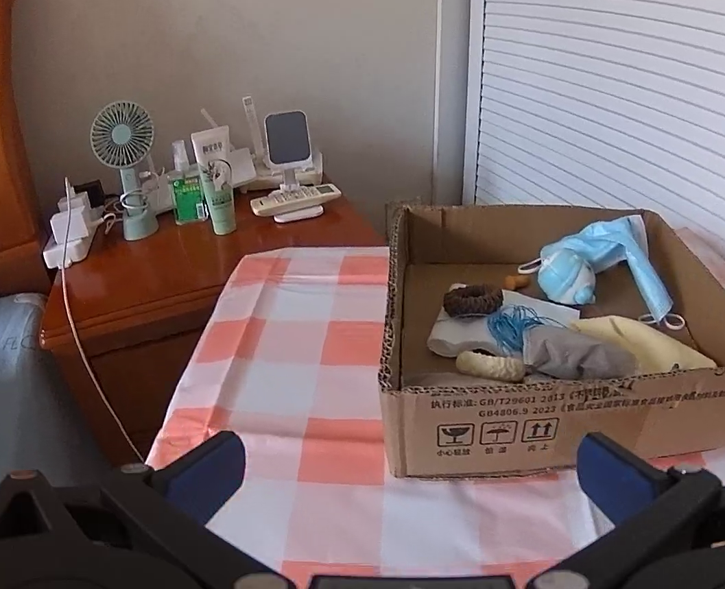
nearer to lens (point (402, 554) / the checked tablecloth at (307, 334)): point (402, 554)
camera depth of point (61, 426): 57.0 cm
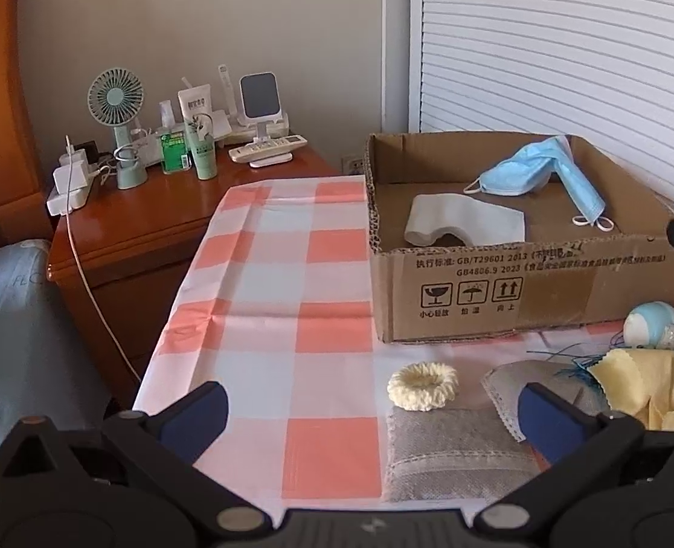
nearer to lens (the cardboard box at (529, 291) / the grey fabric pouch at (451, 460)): the grey fabric pouch
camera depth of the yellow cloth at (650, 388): 21.8 cm
